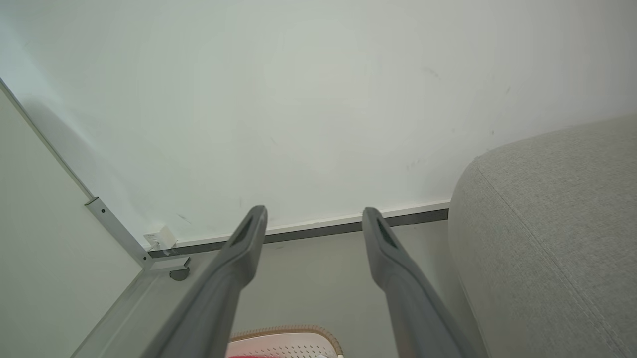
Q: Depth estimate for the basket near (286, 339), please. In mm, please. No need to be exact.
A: The z-distance from the camera to the basket near (286, 339) is 472mm.
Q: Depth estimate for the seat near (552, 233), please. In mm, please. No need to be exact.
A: The z-distance from the camera to the seat near (552, 233) is 241mm.
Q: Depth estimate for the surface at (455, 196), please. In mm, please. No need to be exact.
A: The z-distance from the camera to the surface at (455, 196) is 445mm.
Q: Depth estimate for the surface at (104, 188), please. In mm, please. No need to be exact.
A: The z-distance from the camera to the surface at (104, 188) is 905mm.
